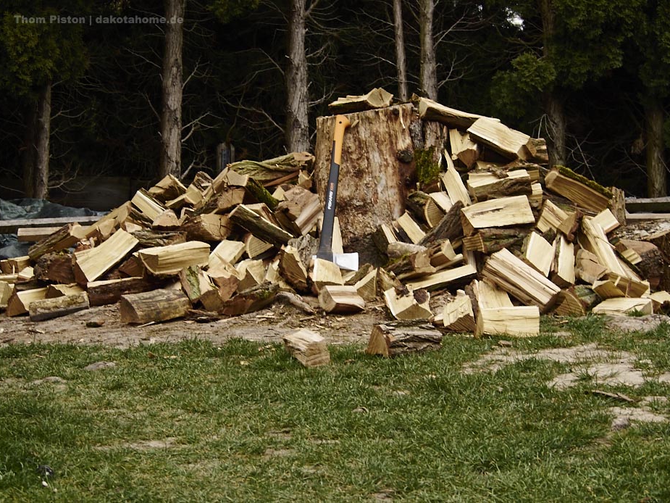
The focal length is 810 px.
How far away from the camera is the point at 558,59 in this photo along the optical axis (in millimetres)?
14377

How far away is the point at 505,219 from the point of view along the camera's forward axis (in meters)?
7.55

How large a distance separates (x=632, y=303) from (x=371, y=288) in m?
2.24

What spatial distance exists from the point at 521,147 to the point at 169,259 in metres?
3.74

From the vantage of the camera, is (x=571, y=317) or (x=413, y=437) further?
(x=571, y=317)

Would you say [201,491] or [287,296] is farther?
[287,296]

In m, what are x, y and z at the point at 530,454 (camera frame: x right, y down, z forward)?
(0.88, 0.91, 3.63)

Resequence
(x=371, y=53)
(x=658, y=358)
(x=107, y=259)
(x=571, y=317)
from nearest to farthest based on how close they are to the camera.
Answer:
(x=658, y=358) < (x=571, y=317) < (x=107, y=259) < (x=371, y=53)

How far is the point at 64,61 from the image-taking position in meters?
13.8

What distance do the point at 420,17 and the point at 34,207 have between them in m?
8.13

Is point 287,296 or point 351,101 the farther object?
point 351,101

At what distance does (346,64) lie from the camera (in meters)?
17.9

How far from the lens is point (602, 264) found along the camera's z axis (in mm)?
7349

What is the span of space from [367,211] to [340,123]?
94cm

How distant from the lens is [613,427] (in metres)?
3.90

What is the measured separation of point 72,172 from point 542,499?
575 inches

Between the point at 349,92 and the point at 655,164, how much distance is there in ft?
22.4

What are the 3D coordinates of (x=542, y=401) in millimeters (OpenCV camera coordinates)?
(1114, 802, 4330)

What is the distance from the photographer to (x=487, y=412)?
4.22 m

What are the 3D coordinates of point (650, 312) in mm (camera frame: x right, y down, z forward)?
(2615, 508, 6694)

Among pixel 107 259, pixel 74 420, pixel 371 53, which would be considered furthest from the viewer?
pixel 371 53

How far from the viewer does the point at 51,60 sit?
13349 mm

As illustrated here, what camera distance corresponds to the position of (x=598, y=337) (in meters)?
5.82
